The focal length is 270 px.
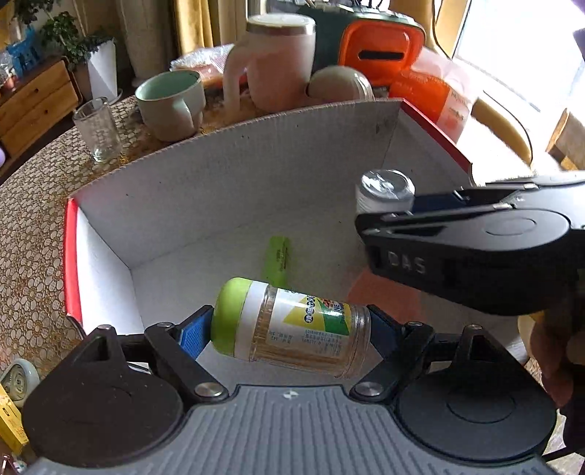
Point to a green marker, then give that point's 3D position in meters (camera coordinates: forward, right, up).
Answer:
[277, 259], at (0.224, -0.010, -0.014)

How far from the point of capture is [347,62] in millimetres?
328

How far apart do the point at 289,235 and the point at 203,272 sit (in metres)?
0.08

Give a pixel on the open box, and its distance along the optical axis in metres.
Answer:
(234, 190), 0.213 metres

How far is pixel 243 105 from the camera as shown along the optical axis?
355 millimetres

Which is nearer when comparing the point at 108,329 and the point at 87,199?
the point at 108,329

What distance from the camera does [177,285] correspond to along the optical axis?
8.57 inches

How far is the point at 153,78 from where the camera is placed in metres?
0.28

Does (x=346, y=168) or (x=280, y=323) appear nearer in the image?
(x=280, y=323)

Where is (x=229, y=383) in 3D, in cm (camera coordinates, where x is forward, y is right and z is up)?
(18.1, -4.5, -10.4)

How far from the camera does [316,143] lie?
210mm

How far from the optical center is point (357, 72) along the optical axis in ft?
0.95

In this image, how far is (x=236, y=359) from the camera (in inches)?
7.53

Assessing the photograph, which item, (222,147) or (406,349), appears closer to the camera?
(406,349)

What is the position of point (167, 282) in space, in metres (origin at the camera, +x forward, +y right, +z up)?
(0.218, -0.105, -0.034)

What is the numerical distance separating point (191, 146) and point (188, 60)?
1.011ft

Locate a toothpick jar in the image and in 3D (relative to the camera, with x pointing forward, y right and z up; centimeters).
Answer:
(293, 325), at (12.3, 0.2, -3.8)

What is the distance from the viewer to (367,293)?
0.20 m

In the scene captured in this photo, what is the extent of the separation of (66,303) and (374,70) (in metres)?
0.46

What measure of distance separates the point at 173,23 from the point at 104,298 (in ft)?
5.14
